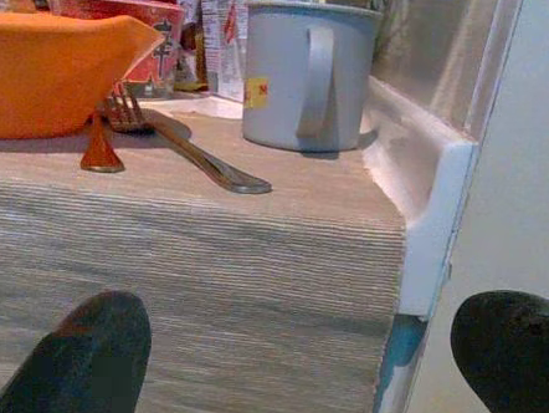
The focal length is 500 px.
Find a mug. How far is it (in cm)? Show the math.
Position in the image: (308, 50)
Edge pixels: (246, 72), (366, 81)
Size in pixels = √((366 - 246)² + (81 - 72)²) = 120 px
Physical size ≈ 7.0 cm
Depth = focal length × physical size / size in pixels = 500 × 7.0 / 120 = 29.2 cm
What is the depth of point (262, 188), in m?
0.206
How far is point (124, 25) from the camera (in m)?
0.228
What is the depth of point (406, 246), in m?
0.180
